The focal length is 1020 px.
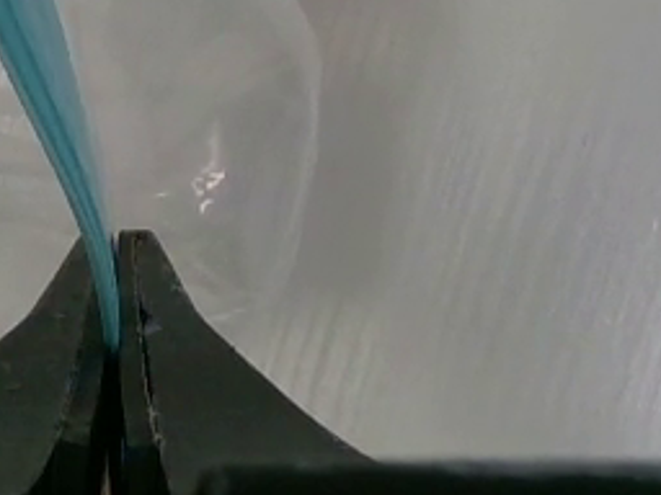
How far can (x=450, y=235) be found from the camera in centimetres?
24.3

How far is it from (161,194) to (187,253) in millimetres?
16

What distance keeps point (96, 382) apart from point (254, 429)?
0.054ft

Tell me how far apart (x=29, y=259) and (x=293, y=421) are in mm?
190

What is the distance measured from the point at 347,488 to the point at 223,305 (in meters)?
0.22

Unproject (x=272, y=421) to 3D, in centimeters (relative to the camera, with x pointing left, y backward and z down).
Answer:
(0.5, -8.6, 1.4)

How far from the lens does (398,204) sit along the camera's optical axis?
0.802 feet

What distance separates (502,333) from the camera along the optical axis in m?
0.24

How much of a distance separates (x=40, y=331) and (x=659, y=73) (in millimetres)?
169

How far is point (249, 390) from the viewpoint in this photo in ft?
0.31

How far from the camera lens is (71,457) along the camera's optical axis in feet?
0.24

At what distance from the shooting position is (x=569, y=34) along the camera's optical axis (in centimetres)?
23.3

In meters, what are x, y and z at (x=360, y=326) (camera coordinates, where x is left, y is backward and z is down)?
(-0.006, -0.250, 0.018)

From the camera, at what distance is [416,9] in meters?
0.24

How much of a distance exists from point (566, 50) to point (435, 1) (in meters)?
0.03

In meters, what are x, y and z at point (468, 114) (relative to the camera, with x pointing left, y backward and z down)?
(-0.031, -0.239, -0.031)

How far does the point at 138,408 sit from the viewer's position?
87 millimetres

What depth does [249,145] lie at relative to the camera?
9.63 inches
